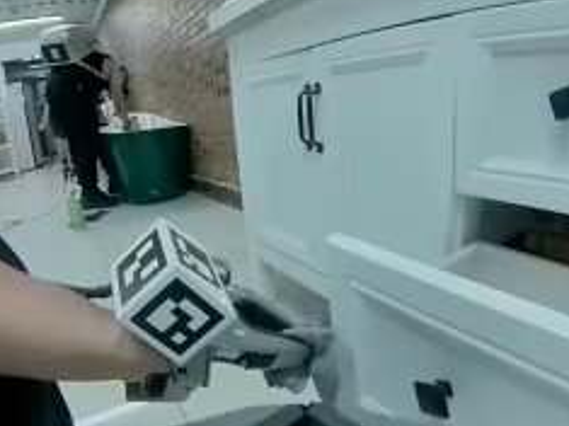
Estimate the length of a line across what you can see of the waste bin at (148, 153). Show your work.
Physical span ~ 56.6 cm
Opposite edges: (112, 159), (190, 159)
Apparent span = 190 - 112 = 78 px
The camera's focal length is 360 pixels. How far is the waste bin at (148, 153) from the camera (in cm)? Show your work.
Depth = focal length * physical span / apparent span = 360 * 56.6 / 78 = 261.2 cm
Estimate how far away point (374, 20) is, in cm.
49.5
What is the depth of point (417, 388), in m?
0.278
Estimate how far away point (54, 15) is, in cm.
504.2
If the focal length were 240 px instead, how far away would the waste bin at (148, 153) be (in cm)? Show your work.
Depth = focal length * physical span / apparent span = 240 * 56.6 / 78 = 174.2 cm
